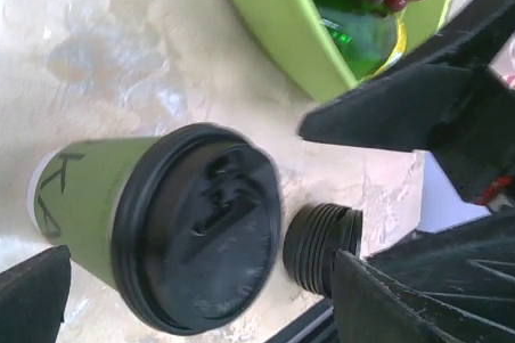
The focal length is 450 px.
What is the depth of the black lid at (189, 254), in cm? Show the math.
True size ≈ 8.3 cm
Edge pixels: (164, 331), (230, 131)
Size in pixels = √((230 - 164)² + (331 - 131)²) = 211 px
Depth = focal length × true size / size in pixels = 450 × 8.3 / 211 = 17.7 cm
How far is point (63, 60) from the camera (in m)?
0.243
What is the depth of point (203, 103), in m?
0.328
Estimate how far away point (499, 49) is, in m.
0.197
